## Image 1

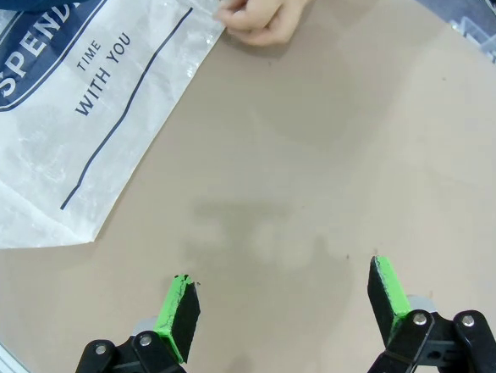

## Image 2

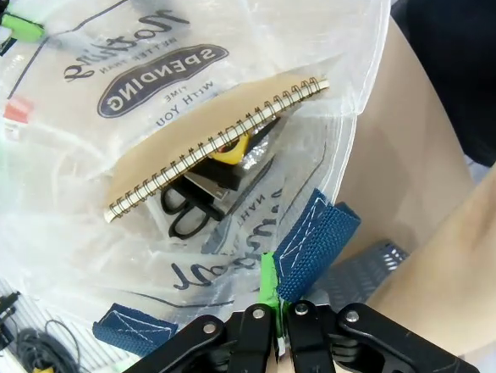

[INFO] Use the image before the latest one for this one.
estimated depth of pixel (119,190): 243 mm
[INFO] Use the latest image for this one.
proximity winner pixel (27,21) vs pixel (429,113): pixel (27,21)
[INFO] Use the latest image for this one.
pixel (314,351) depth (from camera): 76 mm
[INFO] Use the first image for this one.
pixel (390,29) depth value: 284 mm
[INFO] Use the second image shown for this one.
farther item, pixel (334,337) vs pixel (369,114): pixel (369,114)
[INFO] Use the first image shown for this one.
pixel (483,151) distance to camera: 268 mm
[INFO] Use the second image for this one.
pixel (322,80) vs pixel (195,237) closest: pixel (322,80)
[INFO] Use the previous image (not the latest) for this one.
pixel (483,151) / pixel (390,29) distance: 171 mm
